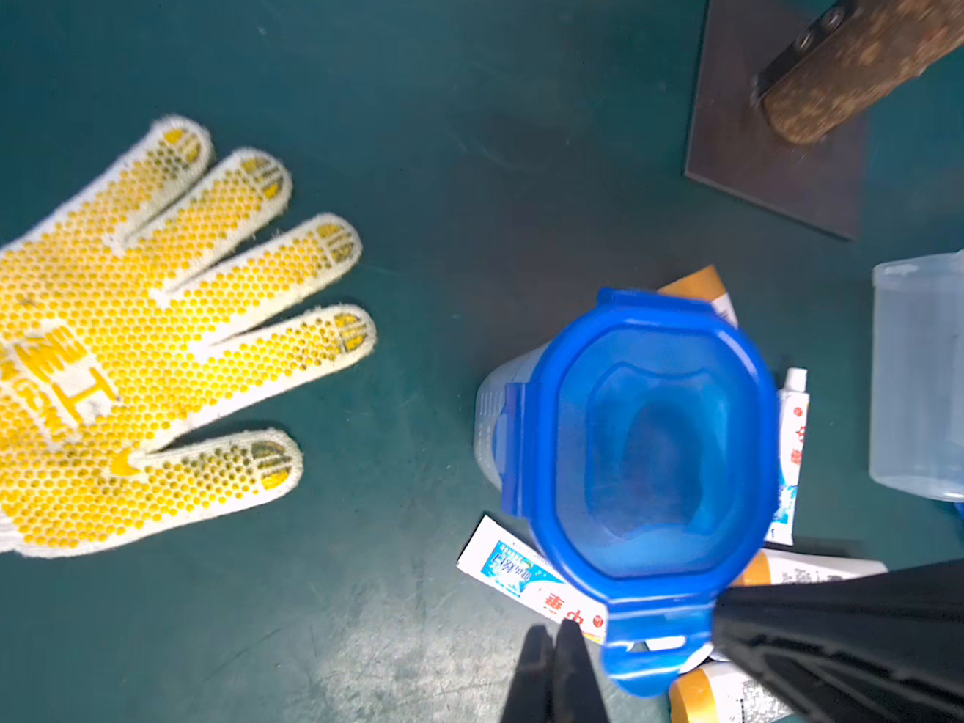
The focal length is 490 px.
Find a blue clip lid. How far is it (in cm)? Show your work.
Position in the image: (643, 413)
Edge pixels: (557, 568), (762, 360)
Size in the image = √((762 − 557)² + (568 − 360)²) = 292 px
Physical size ≈ 8.0 cm
Depth = focal length × physical size ÷ size in the image = 490 × 8.0 ÷ 292 = 13.4 cm
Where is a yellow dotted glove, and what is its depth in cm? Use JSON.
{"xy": [90, 343], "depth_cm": 21.6}
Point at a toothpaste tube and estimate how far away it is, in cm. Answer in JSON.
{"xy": [501, 560], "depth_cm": 26.4}
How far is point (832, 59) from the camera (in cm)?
27.4
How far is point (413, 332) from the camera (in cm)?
26.1
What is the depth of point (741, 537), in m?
0.143
